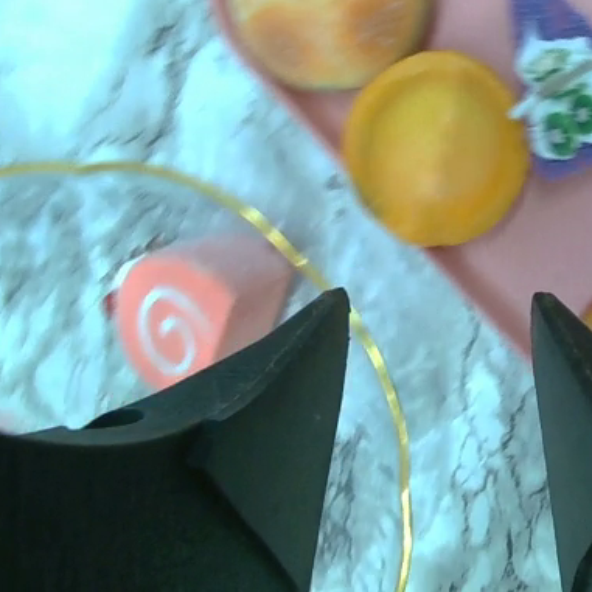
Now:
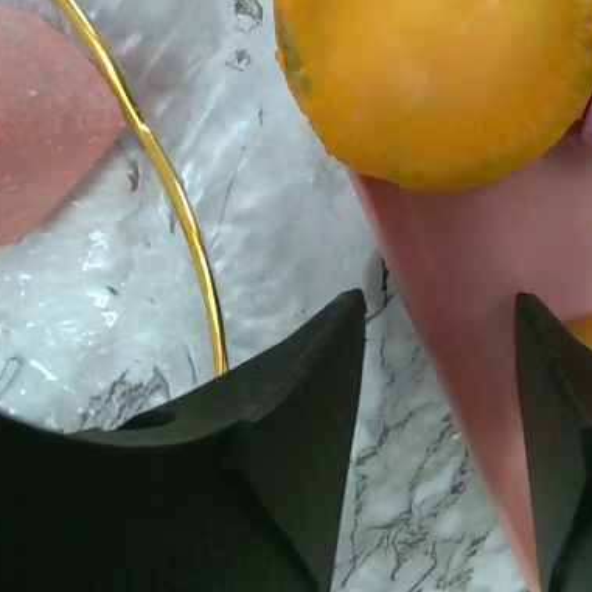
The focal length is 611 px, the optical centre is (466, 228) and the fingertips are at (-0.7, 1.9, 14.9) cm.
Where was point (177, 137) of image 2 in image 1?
[321, 269]
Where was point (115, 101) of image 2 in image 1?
[283, 260]
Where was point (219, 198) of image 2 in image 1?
[357, 296]
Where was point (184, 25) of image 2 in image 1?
[303, 207]
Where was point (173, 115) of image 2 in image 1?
[314, 258]
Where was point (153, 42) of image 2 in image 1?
[291, 222]
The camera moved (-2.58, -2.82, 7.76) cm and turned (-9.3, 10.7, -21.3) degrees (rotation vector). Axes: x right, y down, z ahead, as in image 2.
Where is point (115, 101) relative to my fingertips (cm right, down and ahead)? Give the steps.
Same point in image 1: (283, 260)
Lens distortion: small
With the camera's turn undone = (283, 260) rotated by (9.3, -10.7, 21.3) degrees = (169, 63)
Disparity in x = 169 - 115 = 54 px
Pixels from centre = 169 - 466 = -297 px
Depth = (focal length × move right - pixels from centre × move ahead) / disparity = (611 × (-2.58) - (-297) × 7.76) / 54 = (-1576.38 - (-2304.72)) / 54 = 728.34 / 54 = 13.5 cm
Right of the camera = (x - centre x) × depth / focal length = (115 - 466) × 13.5 / 611 = -7.8 cm
Down from the camera = (y - centre y) × depth / focal length = (101 - 228) × 13.5 / 611 = -2.8 cm
From the fingertips = (right, down, depth) - fingertips = (-7.8, -2.8, 13.5) - (-0.7, 1.9, 14.9) = (-7.1, -4.7, -1.4) cm
If I closed now, would that point be between the fingertips? no
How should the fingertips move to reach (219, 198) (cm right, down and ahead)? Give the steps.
Same point in image 1: (357, 296)
Lens distortion: small
With the camera's turn undone = (357, 296) rotated by (9.3, -10.7, 21.3) degrees = (236, 131)
Disparity in y = 131 - 198 = -67 px
Pixels from centre = 131 - 228 = -97 px
Depth = (focal length × move down - pixels from centre × move ahead) / disparity = (611 × (-2.82) - (-97) × 7.76) / (-67) = (-1723.02 - (-752.72)) / (-67) = -970.3 / (-67) = 14.5 cm
Right of the camera = (x - centre x) × depth / focal length = (219 - 466) × 14.5 / 611 = -5.9 cm
Down from the camera = (y - centre y) × depth / focal length = (198 - 228) × 14.5 / 611 = -0.7 cm
From the fingertips = (right, down, depth) - fingertips = (-5.9, -0.7, 14.5) - (-0.7, 1.9, 14.9) = (-5.2, -2.6, -0.4) cm
If I closed now, would that point be between the fingertips? no
